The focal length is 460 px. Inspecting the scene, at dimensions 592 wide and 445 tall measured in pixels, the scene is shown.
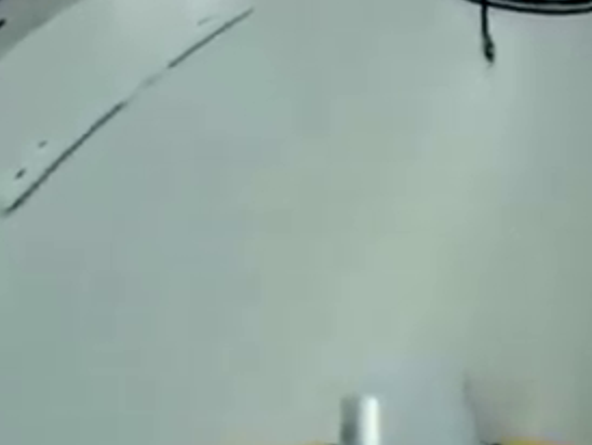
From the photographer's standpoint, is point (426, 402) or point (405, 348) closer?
point (426, 402)

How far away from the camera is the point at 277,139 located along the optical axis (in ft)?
0.829

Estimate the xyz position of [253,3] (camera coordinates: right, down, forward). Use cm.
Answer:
(-5.5, -23.0, 44.5)

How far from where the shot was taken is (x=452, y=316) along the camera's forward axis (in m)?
0.152

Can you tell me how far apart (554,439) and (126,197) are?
0.784ft

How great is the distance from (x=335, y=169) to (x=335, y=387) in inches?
4.39

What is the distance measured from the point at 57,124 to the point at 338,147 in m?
0.274

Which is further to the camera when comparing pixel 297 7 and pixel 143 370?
pixel 297 7

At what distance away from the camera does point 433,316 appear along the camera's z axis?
15.4cm

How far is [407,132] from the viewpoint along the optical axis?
0.230 metres

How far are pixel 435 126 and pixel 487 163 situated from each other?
4.0 cm

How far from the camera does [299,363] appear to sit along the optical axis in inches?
6.13

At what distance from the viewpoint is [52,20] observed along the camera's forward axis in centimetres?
75.4

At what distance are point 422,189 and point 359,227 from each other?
0.035 metres

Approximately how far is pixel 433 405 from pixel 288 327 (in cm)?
8.0

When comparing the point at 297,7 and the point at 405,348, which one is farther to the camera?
the point at 297,7

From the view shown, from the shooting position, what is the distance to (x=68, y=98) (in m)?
0.395

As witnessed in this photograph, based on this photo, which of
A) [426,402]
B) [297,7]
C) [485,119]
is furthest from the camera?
[297,7]

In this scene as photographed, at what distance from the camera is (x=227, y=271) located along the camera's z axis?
194mm

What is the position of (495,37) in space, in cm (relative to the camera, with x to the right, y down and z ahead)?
(13.9, -13.8, 29.0)

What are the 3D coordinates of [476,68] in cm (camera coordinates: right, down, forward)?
(11.2, -10.1, 26.4)

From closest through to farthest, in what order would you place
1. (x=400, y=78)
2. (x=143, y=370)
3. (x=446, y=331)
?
(x=446, y=331)
(x=143, y=370)
(x=400, y=78)

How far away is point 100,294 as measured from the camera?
0.672 feet
